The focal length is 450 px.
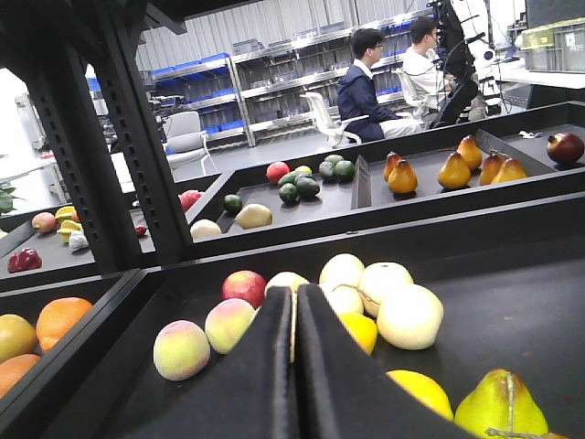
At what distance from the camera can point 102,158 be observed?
35.36 inches

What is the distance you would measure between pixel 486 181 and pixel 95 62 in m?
0.826

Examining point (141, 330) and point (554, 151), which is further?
point (554, 151)

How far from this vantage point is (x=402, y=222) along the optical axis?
90.0 cm

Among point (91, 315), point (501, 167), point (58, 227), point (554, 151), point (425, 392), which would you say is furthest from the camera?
point (58, 227)

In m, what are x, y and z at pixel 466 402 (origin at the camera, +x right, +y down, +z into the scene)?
(0.157, 0.175, 0.407)

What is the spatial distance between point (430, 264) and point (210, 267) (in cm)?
39.8

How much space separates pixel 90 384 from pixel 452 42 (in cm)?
220.7

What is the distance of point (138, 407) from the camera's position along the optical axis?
0.593 meters

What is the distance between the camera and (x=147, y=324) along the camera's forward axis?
78.7 centimetres

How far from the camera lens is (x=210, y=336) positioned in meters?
0.645

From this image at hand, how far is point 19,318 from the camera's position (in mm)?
783

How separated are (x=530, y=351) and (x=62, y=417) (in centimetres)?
56.1

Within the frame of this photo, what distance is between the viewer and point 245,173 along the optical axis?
5.322ft

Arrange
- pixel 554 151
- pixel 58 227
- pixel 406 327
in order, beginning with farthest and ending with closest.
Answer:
1. pixel 58 227
2. pixel 554 151
3. pixel 406 327

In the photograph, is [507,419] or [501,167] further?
[501,167]

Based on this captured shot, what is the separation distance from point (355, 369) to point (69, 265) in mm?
1077

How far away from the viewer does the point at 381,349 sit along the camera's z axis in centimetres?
58.9

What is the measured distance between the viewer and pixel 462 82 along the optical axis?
2343 millimetres

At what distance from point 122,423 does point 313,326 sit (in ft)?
1.893

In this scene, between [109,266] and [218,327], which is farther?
[109,266]

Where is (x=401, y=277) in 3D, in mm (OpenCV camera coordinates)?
(157, 101, 641)

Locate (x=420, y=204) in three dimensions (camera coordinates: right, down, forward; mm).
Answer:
(255, -4, 886)
